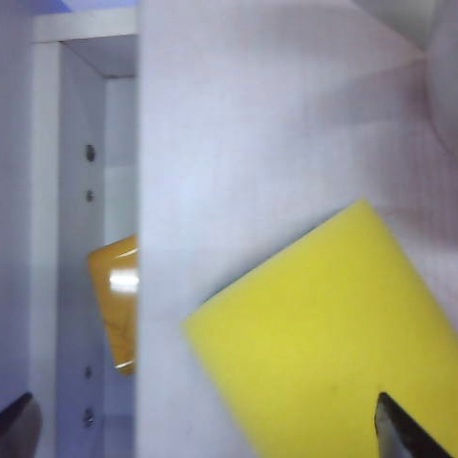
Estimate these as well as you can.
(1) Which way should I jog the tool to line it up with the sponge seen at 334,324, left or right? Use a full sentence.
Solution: The side of the gripper that the sponge seen at 334,324 is on is the right.
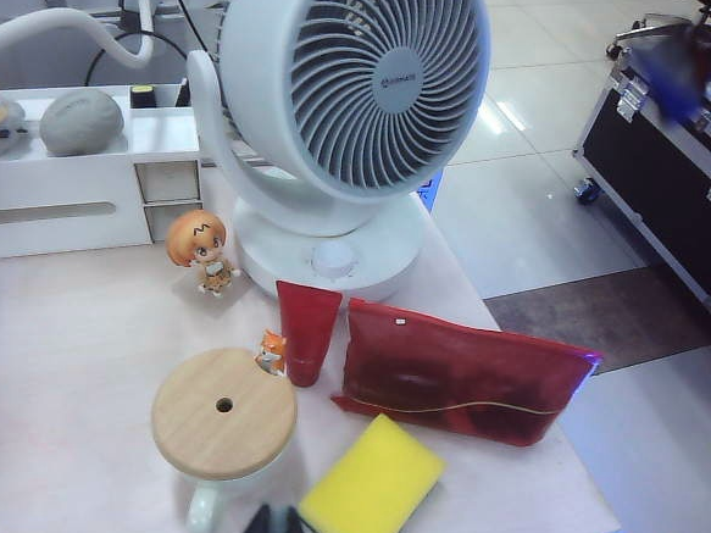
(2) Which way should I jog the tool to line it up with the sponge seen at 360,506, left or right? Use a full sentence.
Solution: The side of the gripper that the sponge seen at 360,506 is on is the right.
